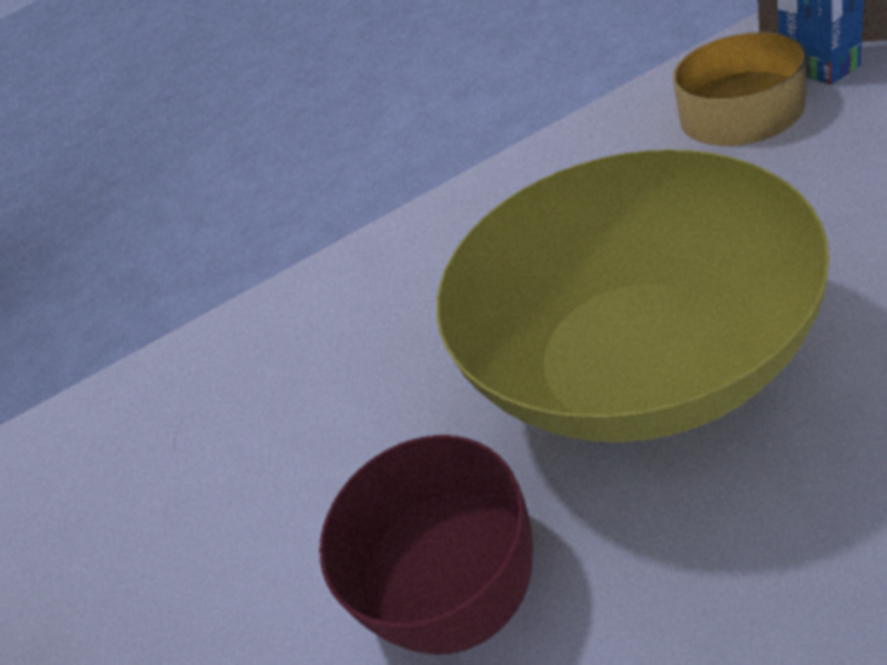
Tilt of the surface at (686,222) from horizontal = 52°
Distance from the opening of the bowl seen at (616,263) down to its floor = 4.4 cm
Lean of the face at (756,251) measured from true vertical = 39°
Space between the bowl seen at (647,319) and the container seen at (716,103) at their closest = 7.8 cm
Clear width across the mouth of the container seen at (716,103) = 5.8 cm
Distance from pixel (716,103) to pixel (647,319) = 12.6 cm
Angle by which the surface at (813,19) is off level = 90°
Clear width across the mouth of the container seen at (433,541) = 6.5 cm
